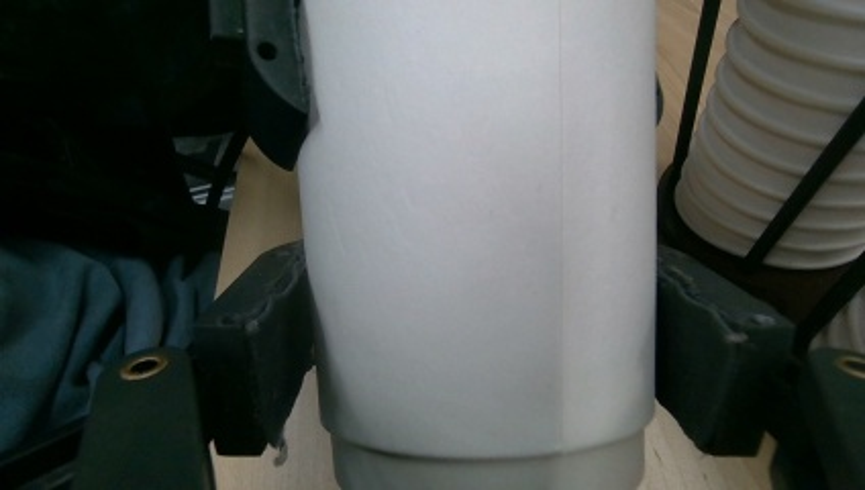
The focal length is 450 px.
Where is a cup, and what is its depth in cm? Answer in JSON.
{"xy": [480, 223], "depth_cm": 6.5}
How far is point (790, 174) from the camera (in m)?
0.172
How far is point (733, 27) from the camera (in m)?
0.172
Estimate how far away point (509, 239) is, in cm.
6.6
